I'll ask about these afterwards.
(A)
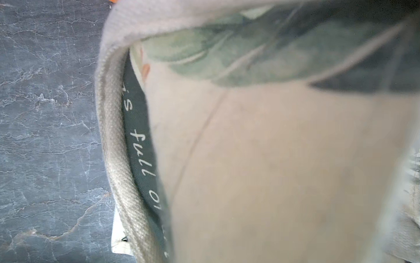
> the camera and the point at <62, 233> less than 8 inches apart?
No.
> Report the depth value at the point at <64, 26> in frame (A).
Approximately 10.1 inches.
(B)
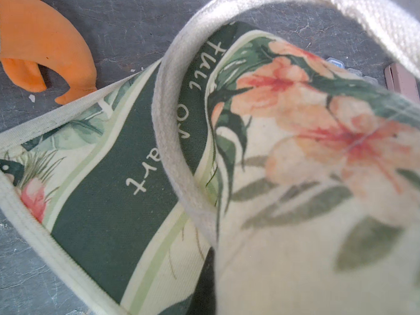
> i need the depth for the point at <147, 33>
Approximately 13.3 inches.
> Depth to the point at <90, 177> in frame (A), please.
Approximately 11.1 inches.
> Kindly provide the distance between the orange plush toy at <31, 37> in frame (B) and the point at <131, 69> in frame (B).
Approximately 4.5 inches.
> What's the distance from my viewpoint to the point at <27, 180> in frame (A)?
Approximately 10.5 inches.
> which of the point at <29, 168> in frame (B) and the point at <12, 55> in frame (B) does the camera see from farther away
The point at <12, 55> in frame (B).
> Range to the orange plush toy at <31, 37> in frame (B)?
Approximately 9.8 inches.
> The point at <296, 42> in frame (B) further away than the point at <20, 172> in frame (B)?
Yes.
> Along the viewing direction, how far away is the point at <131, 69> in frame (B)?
Approximately 12.9 inches.
